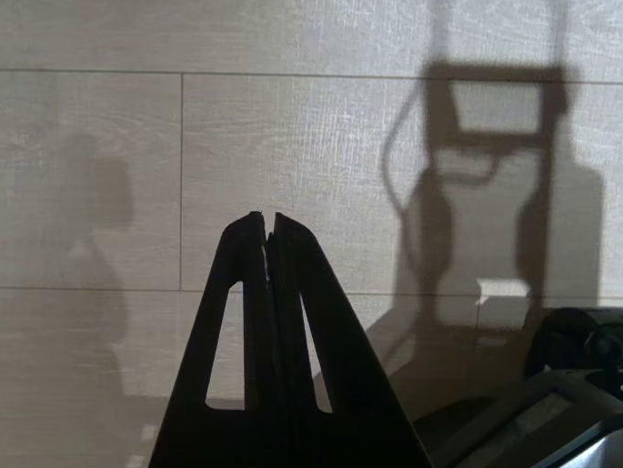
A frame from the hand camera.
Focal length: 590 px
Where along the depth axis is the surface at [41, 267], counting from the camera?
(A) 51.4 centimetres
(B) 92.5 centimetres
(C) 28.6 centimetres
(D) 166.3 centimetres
(A)
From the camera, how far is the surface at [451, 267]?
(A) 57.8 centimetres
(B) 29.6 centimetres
(A)
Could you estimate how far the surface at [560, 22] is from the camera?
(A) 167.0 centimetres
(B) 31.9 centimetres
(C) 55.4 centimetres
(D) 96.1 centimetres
(C)
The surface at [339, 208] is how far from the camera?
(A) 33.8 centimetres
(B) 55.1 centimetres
(B)
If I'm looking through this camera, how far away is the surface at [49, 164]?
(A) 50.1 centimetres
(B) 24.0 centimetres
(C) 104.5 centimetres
(A)
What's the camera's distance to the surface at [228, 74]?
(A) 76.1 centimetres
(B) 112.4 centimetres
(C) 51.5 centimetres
(C)
